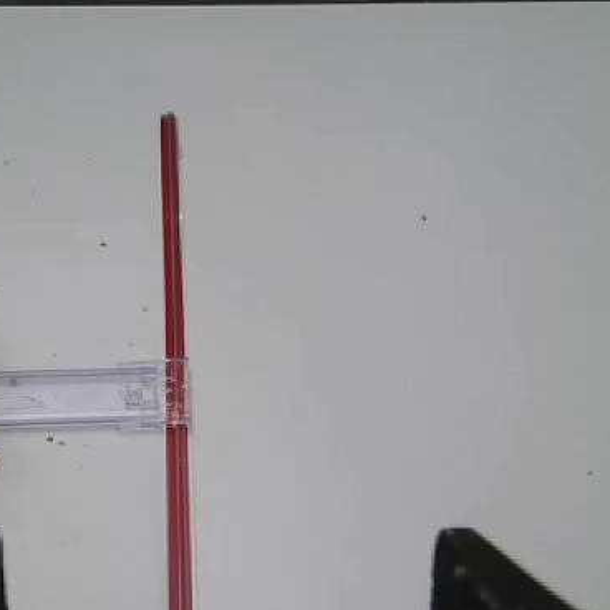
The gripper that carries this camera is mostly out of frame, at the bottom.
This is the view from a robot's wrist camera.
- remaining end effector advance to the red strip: 205 mm.
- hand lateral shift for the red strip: Left 16 mm.
